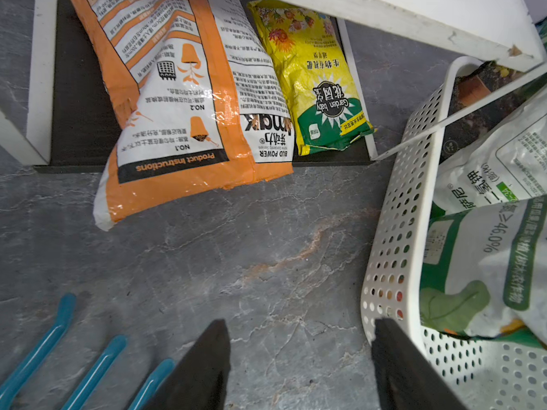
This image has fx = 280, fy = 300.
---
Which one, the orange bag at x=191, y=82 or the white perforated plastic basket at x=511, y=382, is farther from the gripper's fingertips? white perforated plastic basket
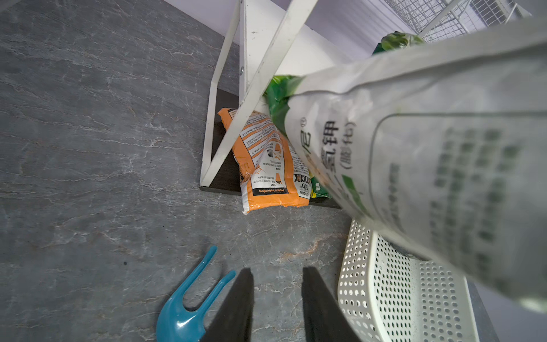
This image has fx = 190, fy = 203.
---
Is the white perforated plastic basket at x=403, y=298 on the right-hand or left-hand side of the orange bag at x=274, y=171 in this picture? right
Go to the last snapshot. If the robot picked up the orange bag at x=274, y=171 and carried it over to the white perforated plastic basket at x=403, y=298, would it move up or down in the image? down
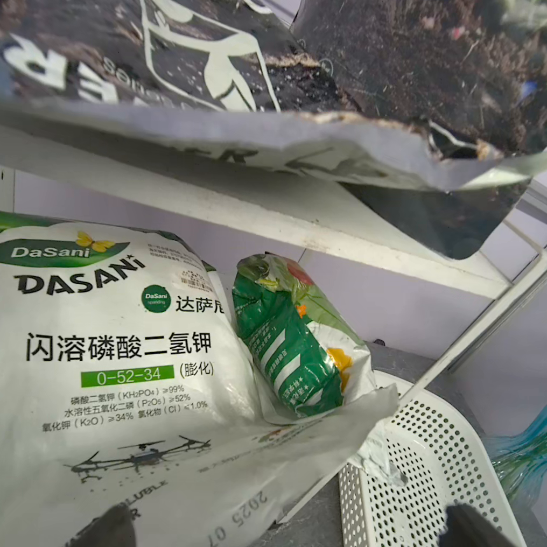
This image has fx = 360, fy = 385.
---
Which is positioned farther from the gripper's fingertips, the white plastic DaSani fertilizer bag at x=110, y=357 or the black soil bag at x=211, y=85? white plastic DaSani fertilizer bag
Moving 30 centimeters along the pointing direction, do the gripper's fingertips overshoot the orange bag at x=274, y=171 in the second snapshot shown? yes
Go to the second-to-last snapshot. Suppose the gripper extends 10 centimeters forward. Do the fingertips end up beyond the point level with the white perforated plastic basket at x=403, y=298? no
